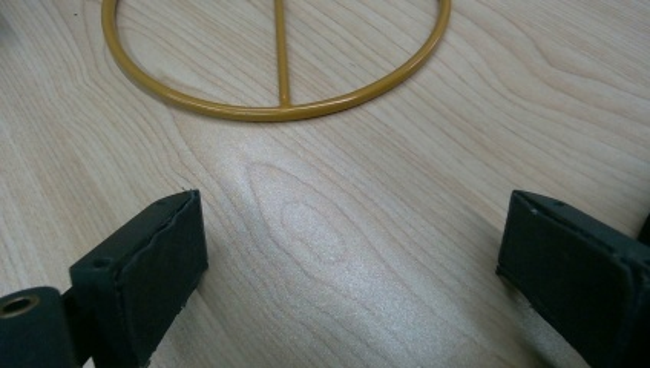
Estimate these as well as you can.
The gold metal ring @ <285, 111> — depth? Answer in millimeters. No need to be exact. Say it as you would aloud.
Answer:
One hundred twenty-one millimetres.
